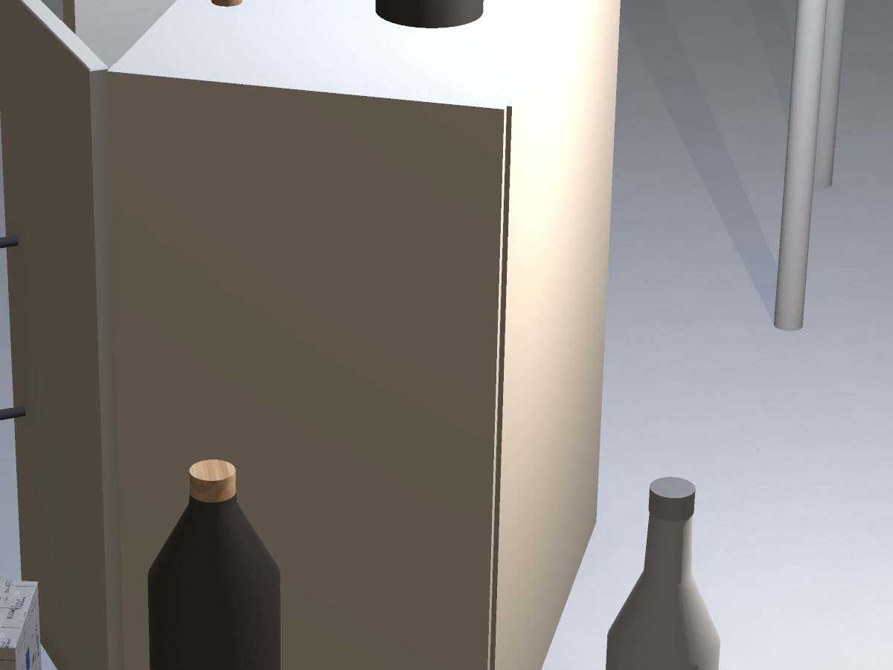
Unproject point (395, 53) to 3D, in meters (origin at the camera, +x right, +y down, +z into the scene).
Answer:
(-0.034, -0.190, 2.027)

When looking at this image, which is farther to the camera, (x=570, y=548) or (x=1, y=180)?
(x=1, y=180)

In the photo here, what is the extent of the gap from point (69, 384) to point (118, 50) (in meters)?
0.296

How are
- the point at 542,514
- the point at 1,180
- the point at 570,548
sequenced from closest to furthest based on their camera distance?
the point at 542,514
the point at 570,548
the point at 1,180

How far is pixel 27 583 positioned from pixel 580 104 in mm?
534

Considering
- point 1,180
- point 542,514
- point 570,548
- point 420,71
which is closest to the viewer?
point 420,71

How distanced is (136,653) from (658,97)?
1.511 metres

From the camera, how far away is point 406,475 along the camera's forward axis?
6.755ft

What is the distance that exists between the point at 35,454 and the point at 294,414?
0.992 ft

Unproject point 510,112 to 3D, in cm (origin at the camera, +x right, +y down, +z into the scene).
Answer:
(4.2, -14.4, 194.1)

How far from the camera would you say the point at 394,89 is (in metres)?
1.963

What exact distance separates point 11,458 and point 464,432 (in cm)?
72.8

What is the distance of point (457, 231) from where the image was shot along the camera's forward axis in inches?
77.76

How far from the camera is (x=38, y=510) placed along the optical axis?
2.294 meters

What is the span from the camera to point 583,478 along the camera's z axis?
2454 millimetres

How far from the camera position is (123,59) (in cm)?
200.5

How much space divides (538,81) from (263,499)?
34.9 centimetres

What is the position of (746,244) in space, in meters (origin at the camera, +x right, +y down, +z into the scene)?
(0.311, -0.094, 3.115)

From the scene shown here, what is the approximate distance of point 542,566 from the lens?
228.7cm

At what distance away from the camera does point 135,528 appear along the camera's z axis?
212.5 centimetres

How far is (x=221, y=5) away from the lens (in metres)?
2.110

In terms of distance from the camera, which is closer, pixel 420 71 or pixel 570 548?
pixel 420 71
